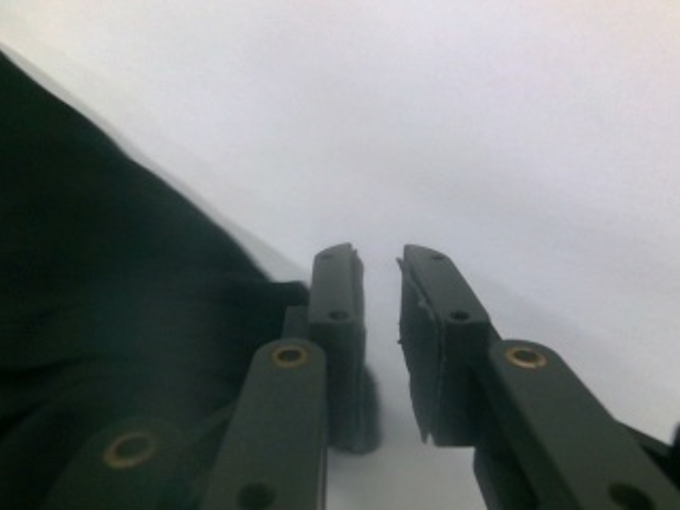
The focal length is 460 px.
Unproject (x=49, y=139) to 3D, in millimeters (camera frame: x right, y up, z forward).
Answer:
(-114, 46, 180)

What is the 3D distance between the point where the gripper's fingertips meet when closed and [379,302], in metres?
0.041

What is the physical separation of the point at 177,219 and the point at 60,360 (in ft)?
0.202

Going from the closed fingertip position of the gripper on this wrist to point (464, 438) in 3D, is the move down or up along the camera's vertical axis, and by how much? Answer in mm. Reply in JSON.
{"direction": "down", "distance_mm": 25}

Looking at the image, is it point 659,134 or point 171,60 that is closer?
point 659,134

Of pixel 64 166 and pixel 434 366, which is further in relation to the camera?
pixel 64 166

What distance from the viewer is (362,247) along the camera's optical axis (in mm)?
165

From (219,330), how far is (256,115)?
0.111m

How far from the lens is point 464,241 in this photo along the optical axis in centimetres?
16.6

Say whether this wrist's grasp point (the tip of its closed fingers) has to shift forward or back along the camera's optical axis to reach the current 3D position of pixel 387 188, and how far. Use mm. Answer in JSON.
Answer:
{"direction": "forward", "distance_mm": 67}

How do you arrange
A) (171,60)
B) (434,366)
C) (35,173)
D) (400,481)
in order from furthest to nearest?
(171,60) → (35,173) → (400,481) → (434,366)

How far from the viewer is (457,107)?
0.670ft

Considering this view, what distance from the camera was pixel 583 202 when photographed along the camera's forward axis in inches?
6.86

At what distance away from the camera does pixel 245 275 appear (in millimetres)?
147

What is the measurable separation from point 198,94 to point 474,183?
0.426 feet

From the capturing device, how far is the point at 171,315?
13.1cm

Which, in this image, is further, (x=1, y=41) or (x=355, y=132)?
(x=1, y=41)

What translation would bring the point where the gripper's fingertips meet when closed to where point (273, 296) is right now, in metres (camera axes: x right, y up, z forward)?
(-0.028, -0.006, 0.027)

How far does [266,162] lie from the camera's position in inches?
7.39

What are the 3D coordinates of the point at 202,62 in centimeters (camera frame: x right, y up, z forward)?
(-6.7, 9.4, 22.4)

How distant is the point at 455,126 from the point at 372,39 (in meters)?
0.073

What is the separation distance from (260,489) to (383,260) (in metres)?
0.119

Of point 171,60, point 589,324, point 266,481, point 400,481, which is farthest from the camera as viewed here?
point 171,60

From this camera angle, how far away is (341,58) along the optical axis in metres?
0.225

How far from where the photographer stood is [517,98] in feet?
0.680

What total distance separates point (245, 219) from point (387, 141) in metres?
0.069

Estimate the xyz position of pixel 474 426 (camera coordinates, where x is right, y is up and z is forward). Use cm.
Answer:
(2.3, -2.9, 7.7)
